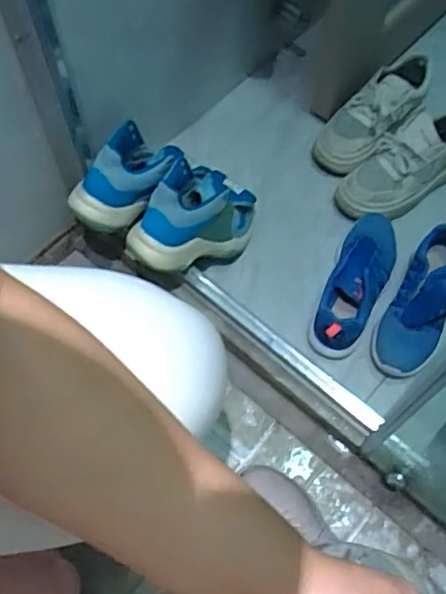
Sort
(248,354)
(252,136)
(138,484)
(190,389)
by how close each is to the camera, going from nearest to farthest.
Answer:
1. (138,484)
2. (190,389)
3. (248,354)
4. (252,136)

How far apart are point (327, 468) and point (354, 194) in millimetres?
482

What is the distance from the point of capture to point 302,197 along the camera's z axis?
111.5 centimetres

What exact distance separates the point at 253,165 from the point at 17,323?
89.7 centimetres

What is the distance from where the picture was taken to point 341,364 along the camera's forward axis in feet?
3.107

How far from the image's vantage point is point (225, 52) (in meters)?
1.152

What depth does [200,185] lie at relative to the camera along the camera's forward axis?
0.971 m

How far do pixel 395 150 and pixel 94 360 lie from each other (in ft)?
2.736

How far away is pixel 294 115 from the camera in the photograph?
1196 mm

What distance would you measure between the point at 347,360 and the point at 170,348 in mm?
558

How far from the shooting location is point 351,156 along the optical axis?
3.570ft

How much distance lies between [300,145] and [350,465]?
607mm

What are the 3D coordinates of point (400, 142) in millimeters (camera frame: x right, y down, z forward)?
(304, -262, 1013)

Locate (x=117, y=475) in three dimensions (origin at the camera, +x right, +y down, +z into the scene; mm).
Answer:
(-55, 95, 309)

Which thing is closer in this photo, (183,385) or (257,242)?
(183,385)

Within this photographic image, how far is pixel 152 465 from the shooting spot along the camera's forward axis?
12.22 inches

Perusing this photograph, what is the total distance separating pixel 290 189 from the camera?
1127mm

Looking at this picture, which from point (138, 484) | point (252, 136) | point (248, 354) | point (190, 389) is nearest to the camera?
point (138, 484)

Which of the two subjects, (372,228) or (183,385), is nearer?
(183,385)

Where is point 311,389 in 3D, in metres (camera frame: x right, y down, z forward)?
(0.134, 0.140, 0.874)

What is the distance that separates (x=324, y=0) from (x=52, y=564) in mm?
1029

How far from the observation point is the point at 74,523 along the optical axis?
32.8 centimetres

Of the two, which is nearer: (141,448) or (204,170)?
(141,448)
